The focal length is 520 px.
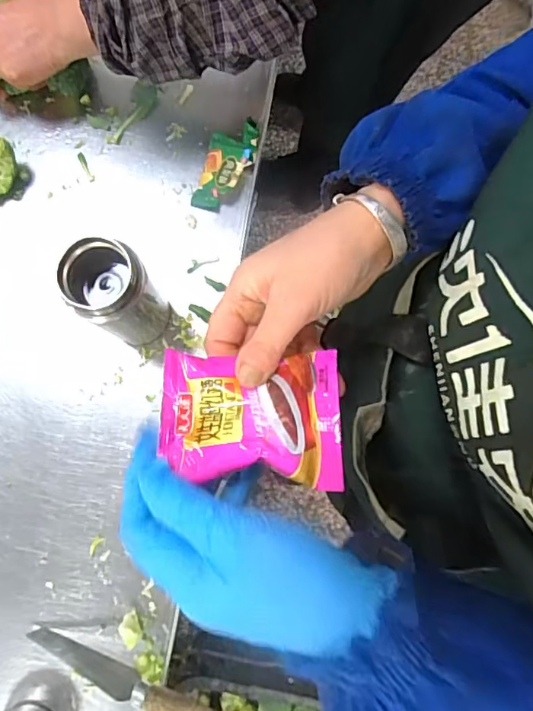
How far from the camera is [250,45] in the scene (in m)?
0.37

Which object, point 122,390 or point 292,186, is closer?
point 122,390

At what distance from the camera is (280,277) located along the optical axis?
0.29 m

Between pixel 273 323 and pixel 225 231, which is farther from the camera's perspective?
pixel 225 231

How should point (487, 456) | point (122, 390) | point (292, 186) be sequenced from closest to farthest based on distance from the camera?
point (487, 456) < point (122, 390) < point (292, 186)

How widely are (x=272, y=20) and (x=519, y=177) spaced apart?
0.22 meters

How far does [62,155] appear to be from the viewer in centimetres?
51.7

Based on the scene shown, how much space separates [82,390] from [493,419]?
0.37 metres

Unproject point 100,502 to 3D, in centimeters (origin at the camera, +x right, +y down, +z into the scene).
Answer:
(-15.9, 13.5, 49.8)

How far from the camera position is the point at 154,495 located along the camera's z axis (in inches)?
9.86

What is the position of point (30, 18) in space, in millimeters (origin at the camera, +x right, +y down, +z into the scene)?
(-217, -310, 421)

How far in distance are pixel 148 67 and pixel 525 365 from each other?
369 mm

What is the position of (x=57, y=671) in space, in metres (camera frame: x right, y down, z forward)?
(-0.187, 0.273, 0.480)

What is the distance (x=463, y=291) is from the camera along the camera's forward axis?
0.29m

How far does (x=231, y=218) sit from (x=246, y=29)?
7.94 inches

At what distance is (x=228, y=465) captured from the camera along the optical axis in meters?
0.27

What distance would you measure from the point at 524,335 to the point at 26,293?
1.489ft

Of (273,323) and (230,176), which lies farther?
(230,176)

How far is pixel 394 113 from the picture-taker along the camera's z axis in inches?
11.98

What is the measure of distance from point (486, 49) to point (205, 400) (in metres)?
1.67

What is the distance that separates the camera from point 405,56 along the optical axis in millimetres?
705

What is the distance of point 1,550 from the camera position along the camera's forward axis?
19.20 inches

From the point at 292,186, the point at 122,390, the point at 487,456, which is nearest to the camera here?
the point at 487,456
